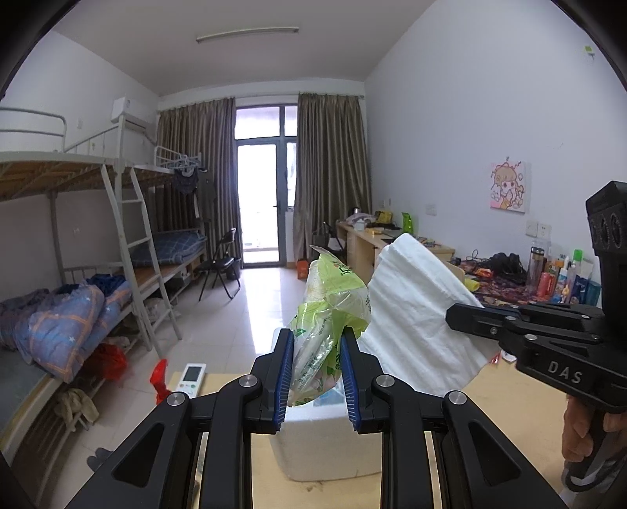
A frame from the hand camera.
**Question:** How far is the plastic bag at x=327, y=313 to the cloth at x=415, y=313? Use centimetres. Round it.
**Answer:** 9

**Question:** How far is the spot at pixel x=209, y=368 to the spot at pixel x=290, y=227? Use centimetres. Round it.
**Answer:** 261

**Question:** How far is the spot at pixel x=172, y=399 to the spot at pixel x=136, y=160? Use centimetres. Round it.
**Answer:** 384

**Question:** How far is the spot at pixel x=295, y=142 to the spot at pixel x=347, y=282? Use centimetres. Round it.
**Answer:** 377

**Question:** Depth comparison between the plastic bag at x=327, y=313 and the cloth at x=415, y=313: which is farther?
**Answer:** cloth

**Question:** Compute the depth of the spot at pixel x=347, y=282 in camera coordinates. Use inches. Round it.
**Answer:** 5

